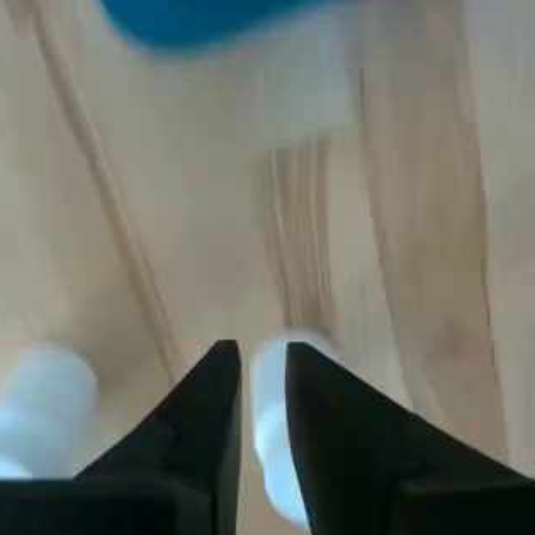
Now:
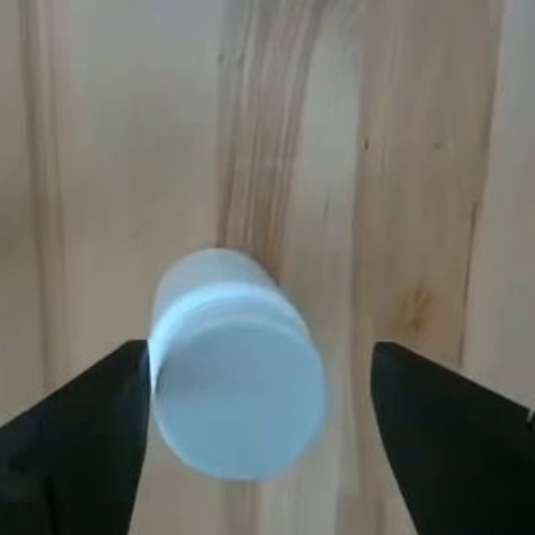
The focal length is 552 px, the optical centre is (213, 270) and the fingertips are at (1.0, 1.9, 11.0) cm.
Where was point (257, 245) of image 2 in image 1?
[315, 320]
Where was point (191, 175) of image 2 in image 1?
[255, 287]
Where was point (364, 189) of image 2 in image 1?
[388, 267]
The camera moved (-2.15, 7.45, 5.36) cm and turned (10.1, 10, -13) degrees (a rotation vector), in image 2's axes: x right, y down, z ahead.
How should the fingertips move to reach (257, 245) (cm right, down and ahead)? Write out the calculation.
Same point in image 1: (315, 320)
Lens distortion: small
Corrected for the turn = (315, 320) rotated by (-10.1, -10, 13) degrees = (195, 430)
Disparity in y = 430 − 245 = 185 px
Pixels from centre = 430 − 270 = 160 px
Depth = (focal length × move down − pixels from centre × move ahead) / disparity = (552 × 7.45 − 160 × 5.36) / 185 = (4112.4 − 857.6) / 185 = 3254.8 / 185 = 17.6 cm
Right of the camera = (x − centre x) × depth / focal length = (257 − 213) × 17.6 / 552 = 1.4 cm
Down from the camera = (y − centre y) × depth / focal length = (245 − 270) × 17.6 / 552 = -0.8 cm
From the fingertips = (right, down, depth) − fingertips = (1.4, -0.8, 17.6) − (1.0, 1.9, 11.0) = (0.4, -2.7, 6.6) cm
Between the fingers? no
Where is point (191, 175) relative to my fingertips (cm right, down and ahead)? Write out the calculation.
Same point in image 1: (255, 287)
Lens distortion: small
Corrected for the turn = (255, 287) rotated by (-10.1, -10, 13) degrees = (143, 384)
Disparity in y = 384 − 175 = 209 px
Pixels from centre = 384 − 270 = 114 px
Depth = (focal length × move down − pixels from centre × move ahead) / disparity = (552 × 7.45 − 114 × 5.36) / 209 = (4112.4 − 611.04) / 209 = 3501.36 / 209 = 16.8 cm
Right of the camera = (x − centre x) × depth / focal length = (191 − 213) × 16.8 / 552 = -0.7 cm
Down from the camera = (y − centre y) × depth / focal length = (175 − 270) × 16.8 / 552 = -2.9 cm
From the fingertips = (right, down, depth) − fingertips = (-0.7, -2.9, 16.8) − (1.0, 1.9, 11.0) = (-1.7, -4.8, 5.8) cm
Between the fingers? no
